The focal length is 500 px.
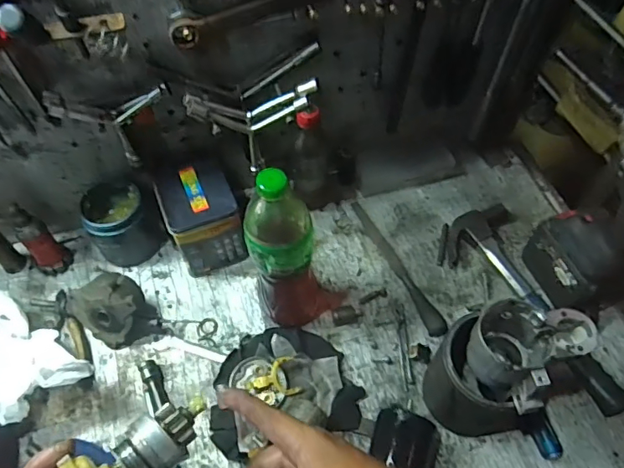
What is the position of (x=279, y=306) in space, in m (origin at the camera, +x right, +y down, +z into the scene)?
(-0.043, 0.095, 0.659)

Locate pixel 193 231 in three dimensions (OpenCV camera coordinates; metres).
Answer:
(-0.158, -0.003, 0.668)

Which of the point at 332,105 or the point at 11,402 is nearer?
the point at 11,402

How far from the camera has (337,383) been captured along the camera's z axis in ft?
2.099

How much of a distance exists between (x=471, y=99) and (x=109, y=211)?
0.580 m

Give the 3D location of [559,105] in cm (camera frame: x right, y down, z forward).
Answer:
(80.9, -41.8, 165.9)

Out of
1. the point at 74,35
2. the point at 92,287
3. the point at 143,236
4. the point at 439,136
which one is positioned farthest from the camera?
the point at 439,136

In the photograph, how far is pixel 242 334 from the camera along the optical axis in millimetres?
698

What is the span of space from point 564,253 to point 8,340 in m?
0.721

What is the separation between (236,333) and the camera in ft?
2.291

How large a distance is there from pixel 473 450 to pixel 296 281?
0.996 ft

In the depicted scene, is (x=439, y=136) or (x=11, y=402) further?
(x=439, y=136)

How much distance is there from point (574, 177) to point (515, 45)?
1.239 metres

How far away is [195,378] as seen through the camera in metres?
0.661

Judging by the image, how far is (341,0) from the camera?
60.8 centimetres

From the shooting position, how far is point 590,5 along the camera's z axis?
60.44 inches

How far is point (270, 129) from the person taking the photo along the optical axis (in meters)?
0.753

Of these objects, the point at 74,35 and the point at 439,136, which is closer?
the point at 74,35

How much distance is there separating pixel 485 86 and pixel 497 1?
147 mm

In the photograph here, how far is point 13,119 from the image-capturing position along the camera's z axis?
2.000ft

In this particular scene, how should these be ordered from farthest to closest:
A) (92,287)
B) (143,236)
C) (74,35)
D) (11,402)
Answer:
(143,236)
(92,287)
(11,402)
(74,35)

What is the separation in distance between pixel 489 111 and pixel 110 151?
0.583 m

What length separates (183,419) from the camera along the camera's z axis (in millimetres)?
365
